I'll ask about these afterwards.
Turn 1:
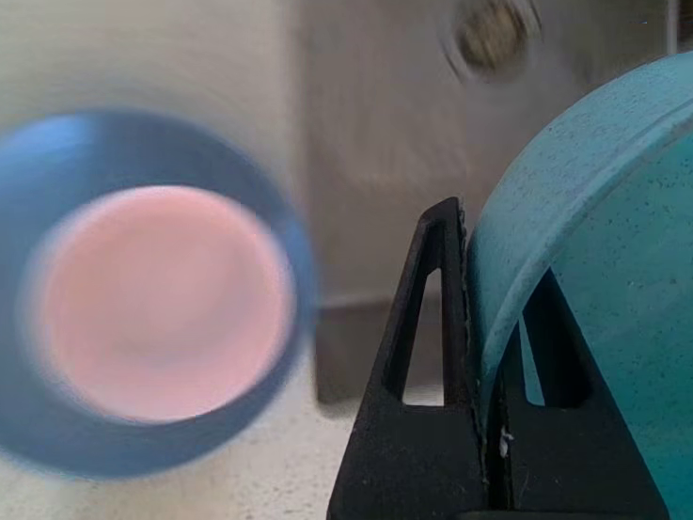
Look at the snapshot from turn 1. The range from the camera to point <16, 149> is 33.5 cm.
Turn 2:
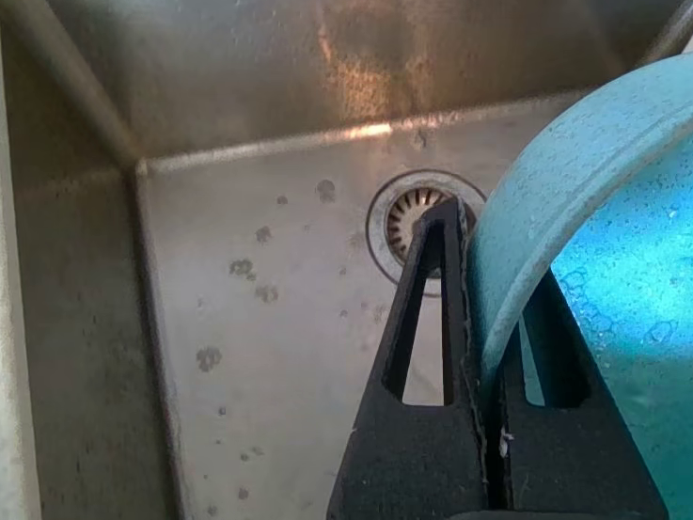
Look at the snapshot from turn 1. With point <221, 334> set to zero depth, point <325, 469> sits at 6.4 cm.
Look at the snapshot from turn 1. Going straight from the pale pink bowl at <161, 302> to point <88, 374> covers 5.2 cm.
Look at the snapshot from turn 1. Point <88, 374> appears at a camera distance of 33.8 cm.
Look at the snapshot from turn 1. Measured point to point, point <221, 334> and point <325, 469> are 13.1 cm apart.
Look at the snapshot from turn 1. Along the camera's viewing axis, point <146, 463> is 35.1 cm out.
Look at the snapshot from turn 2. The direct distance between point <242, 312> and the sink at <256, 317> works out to 1.2 cm.
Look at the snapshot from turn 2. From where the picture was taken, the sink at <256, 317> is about 50.2 cm away.
